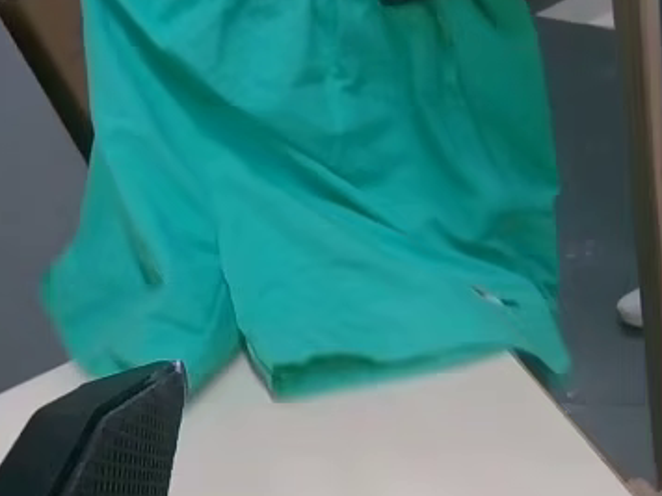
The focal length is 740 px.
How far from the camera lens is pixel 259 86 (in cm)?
47.6

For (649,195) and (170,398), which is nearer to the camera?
(170,398)

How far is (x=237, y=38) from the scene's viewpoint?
0.475m

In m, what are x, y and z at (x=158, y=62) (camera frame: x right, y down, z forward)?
(-0.105, -0.114, 0.474)

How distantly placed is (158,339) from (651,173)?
0.564 m

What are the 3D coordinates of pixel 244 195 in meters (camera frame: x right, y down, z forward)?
(-0.056, -0.033, 0.489)

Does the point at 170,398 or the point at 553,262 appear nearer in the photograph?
the point at 170,398

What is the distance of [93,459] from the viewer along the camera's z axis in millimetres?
73

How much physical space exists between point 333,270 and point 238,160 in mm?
97

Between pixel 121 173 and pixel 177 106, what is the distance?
2.33 inches

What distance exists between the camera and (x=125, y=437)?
0.082 m

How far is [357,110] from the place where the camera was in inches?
19.20

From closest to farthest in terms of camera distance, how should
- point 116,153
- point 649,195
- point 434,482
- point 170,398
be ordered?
1. point 170,398
2. point 434,482
3. point 116,153
4. point 649,195

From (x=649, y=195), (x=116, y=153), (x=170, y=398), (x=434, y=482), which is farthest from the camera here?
(x=649, y=195)

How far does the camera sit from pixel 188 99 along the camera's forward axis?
0.483m

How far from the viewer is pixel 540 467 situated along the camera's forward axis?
1.070 ft

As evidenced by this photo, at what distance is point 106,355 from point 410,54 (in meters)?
0.270

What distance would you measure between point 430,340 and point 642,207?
490mm

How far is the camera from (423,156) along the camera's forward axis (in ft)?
1.639

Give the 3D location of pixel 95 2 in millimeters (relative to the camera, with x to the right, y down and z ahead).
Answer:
(-142, -148, 470)

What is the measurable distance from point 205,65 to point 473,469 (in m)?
0.289

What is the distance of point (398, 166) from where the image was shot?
50.0 centimetres
